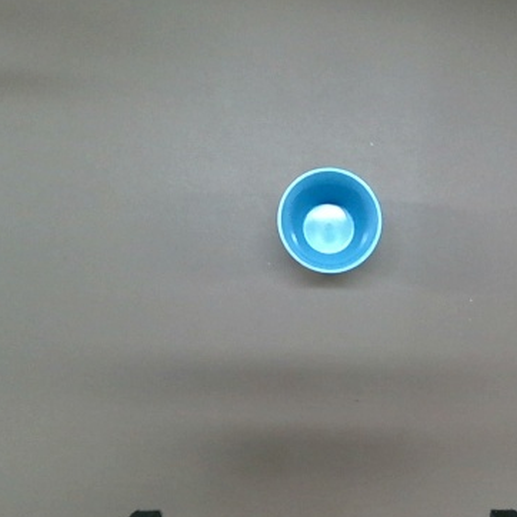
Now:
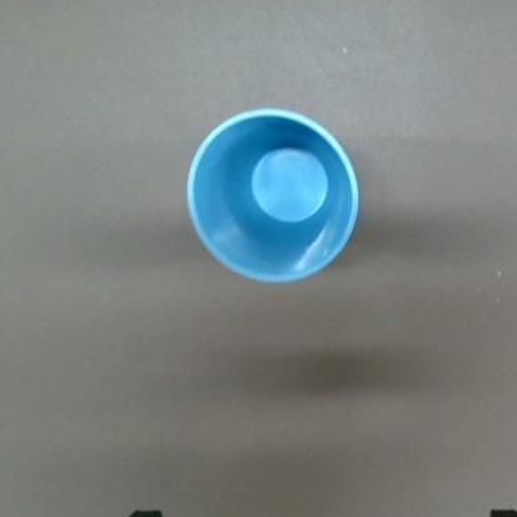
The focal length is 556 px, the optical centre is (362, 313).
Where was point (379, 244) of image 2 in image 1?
[387, 274]
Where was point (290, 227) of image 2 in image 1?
[326, 256]
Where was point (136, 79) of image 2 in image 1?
[233, 153]
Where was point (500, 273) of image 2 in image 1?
[471, 300]
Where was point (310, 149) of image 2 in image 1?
[345, 205]
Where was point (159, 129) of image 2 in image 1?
[244, 185]
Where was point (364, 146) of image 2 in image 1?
[381, 206]
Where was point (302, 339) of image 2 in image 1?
[327, 340]
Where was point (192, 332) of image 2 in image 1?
[248, 329]
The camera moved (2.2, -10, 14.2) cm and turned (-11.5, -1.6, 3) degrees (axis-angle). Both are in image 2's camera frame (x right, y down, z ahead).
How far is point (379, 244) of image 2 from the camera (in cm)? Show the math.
In image 1: (387, 274)
Lens distortion: small
Without the rotation = (387, 274) rotated by (11.5, 1.6, -3) degrees = (399, 157)
Shift in y = 157 − 244 = -87 px
Pixels from centre = 157 − 313 = -156 px
Depth = (focal length × move down − pixels from centre × move ahead) / shift = (556 × (-10) − (-156) × 14.2) / (-87) = (-5560 − (-2215.2)) / (-87) = -3344.8 / (-87) = 38.4 cm
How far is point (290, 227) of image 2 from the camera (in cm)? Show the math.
In image 1: (326, 256)
Lens distortion: small
Without the rotation = (326, 256) rotated by (11.5, 1.6, -3) degrees = (334, 141)
Shift in y = 141 − 227 = -86 px
Pixels from centre = 141 − 313 = -172 px
Depth = (focal length × move down − pixels from centre × move ahead) / shift = (556 × (-10) − (-172) × 14.2) / (-86) = (-5560 − (-2442.4)) / (-86) = -3117.6 / (-86) = 36.3 cm
